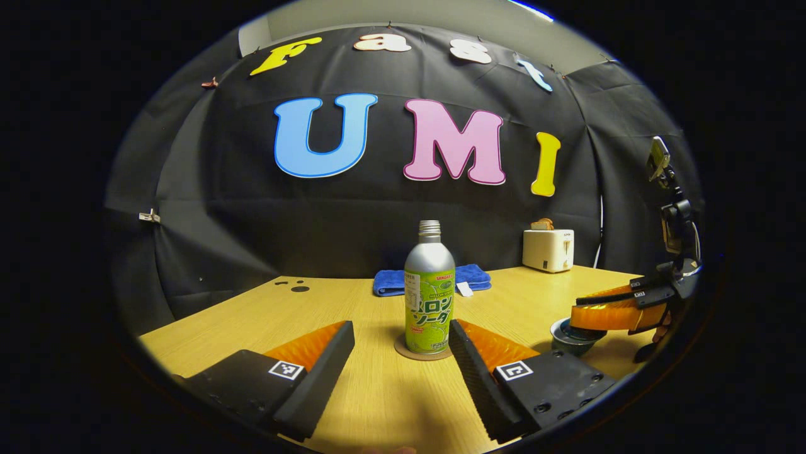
1. Set the gripper width for the bottle: how wide is it? Give it in metres. Reply in plain English.
From the image, the width of the bottle is estimated at 0.059 metres.
